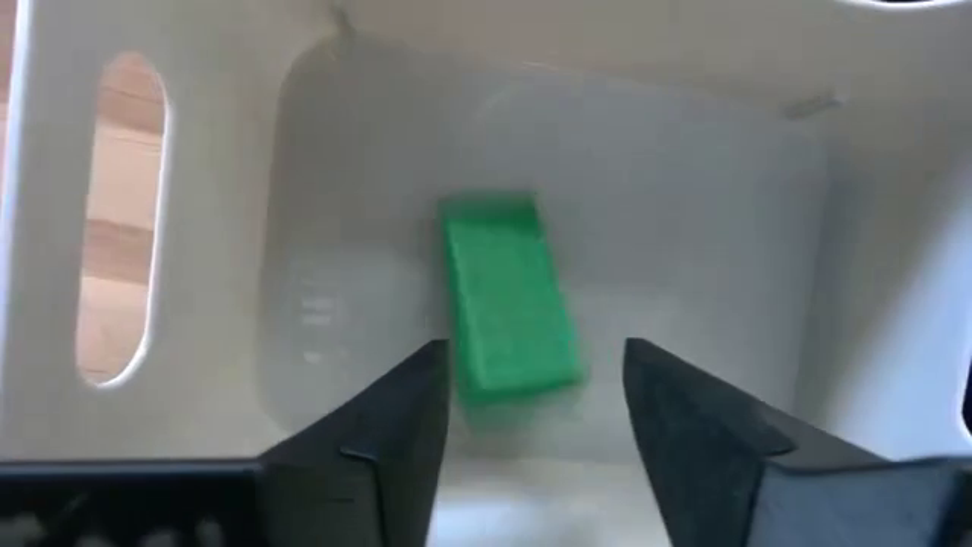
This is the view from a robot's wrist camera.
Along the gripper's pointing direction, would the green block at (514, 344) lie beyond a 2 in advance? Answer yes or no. no
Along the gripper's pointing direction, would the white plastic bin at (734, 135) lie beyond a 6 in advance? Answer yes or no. no
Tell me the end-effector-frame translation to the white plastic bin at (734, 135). 2.7 in right, 1.6 in up, 2.9 in forward
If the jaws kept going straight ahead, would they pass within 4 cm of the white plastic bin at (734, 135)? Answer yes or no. no
